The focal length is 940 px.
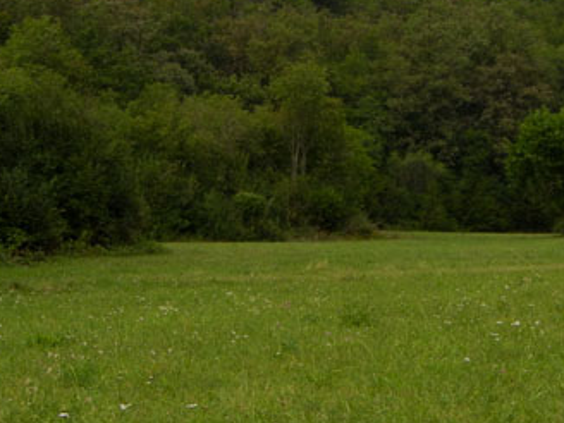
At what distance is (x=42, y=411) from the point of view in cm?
769

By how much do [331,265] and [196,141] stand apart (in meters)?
34.7

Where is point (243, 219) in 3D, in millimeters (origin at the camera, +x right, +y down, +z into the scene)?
(-2316, 416, 57471)

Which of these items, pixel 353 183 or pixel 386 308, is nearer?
pixel 386 308

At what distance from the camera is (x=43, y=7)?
78304mm

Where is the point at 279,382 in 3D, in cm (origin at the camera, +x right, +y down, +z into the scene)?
(-1, 152, 857)

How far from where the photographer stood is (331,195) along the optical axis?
61578 millimetres

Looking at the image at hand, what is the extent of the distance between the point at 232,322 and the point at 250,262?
746 inches

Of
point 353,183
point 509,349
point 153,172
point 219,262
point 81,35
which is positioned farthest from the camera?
point 81,35

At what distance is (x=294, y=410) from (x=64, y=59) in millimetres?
65805

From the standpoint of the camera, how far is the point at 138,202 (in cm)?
3680

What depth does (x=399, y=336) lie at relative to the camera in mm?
10943

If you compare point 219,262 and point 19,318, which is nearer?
point 19,318

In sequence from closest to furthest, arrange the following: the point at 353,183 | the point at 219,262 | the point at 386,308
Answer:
the point at 386,308 < the point at 219,262 < the point at 353,183

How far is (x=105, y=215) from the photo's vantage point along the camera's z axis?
35781 millimetres

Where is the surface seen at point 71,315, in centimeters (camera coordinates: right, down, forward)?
(-338, 165, 1555)

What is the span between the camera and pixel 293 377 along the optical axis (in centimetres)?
877

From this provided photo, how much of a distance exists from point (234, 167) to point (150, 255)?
2790 cm

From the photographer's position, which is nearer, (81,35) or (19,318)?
(19,318)

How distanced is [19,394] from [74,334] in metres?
4.09

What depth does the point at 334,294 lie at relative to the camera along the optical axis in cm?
1740

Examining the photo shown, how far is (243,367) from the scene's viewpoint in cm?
949

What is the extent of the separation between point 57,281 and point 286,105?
40.2 meters
